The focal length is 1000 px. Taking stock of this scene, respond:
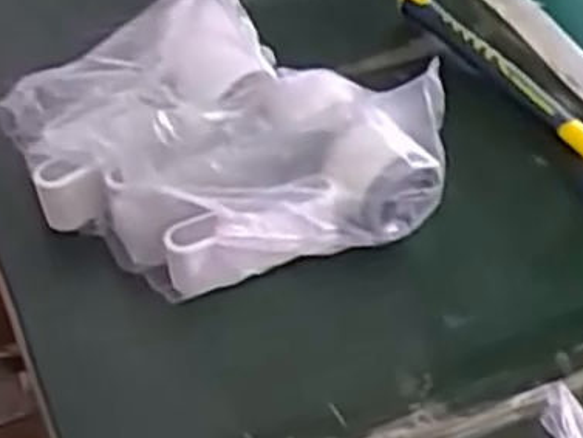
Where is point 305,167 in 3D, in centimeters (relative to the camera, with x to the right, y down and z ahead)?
(0.9, -2.9, 57.8)

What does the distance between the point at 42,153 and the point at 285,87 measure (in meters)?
0.147

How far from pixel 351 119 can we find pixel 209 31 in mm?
117

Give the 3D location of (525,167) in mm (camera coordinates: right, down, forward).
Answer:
(155, -34, 655)

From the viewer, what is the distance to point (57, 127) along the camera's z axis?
61.1 cm

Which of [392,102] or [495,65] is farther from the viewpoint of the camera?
[495,65]

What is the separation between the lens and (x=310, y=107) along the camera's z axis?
1.960 ft

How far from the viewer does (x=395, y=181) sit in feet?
1.903

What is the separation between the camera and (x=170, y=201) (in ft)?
1.837

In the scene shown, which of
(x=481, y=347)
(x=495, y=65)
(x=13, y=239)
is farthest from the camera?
(x=495, y=65)

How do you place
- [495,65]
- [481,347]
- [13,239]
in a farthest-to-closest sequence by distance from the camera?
1. [495,65]
2. [13,239]
3. [481,347]

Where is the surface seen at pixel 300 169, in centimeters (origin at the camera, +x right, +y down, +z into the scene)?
(0.6, -2.8, 57.8)

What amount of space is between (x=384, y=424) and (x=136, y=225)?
17.7 cm

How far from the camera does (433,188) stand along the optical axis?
59.3cm

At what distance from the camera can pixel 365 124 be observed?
0.571 metres

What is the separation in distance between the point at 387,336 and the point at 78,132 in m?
0.215

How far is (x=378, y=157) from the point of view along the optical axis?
0.575 meters

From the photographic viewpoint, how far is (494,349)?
0.553 metres

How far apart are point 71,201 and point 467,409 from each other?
0.263 m

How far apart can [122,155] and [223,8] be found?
0.113 metres

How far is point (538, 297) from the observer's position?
0.581m

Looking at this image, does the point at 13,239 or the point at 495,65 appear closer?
the point at 13,239
